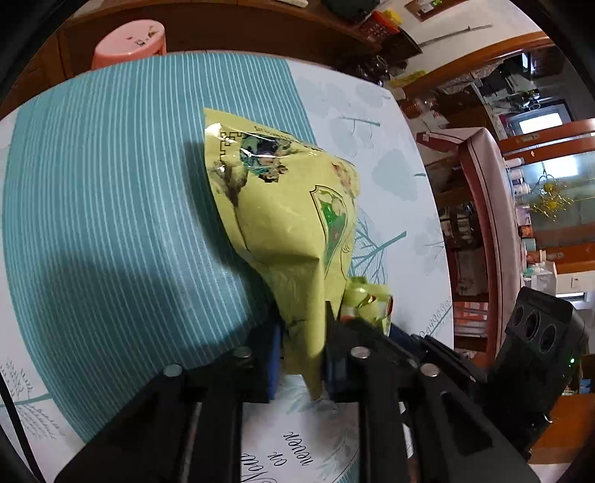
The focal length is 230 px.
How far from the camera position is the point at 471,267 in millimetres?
1247

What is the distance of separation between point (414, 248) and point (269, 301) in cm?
16.4

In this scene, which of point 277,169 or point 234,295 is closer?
point 277,169

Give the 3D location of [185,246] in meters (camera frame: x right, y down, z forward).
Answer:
(-0.056, -0.003, 0.107)

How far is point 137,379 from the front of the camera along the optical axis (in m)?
0.084

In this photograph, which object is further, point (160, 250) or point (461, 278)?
point (461, 278)

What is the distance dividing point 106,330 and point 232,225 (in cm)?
8.5

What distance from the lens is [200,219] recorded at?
0.112 metres

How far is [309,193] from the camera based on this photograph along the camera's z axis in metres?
0.095

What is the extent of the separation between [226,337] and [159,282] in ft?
0.151

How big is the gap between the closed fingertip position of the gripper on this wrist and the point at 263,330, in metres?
0.036

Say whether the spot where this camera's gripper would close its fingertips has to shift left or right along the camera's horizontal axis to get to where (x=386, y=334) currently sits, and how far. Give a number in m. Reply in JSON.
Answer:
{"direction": "right", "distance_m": 0.057}

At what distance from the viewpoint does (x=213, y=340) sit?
110mm

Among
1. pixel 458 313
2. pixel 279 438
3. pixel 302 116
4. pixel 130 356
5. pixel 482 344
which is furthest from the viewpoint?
pixel 458 313

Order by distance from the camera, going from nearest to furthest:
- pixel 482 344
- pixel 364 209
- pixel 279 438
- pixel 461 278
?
pixel 279 438
pixel 364 209
pixel 482 344
pixel 461 278

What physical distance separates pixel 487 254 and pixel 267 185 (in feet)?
3.074

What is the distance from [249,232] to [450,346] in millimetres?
340

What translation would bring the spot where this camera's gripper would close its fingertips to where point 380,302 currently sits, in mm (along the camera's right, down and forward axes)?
(51, -4, 1)

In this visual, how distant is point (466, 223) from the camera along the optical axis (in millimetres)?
993

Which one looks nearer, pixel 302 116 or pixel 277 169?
pixel 277 169

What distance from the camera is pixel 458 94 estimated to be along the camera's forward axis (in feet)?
4.162

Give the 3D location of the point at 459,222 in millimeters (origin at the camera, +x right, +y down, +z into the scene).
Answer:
(889, -160, 1017)

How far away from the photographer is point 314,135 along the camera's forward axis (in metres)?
0.157

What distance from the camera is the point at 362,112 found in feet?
0.640

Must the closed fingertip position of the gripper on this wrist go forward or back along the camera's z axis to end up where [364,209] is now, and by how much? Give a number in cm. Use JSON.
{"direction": "forward", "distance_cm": 4.7}

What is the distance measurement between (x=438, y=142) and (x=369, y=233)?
0.788m

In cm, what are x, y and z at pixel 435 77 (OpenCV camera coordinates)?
(104.3, -131.5, 110.9)
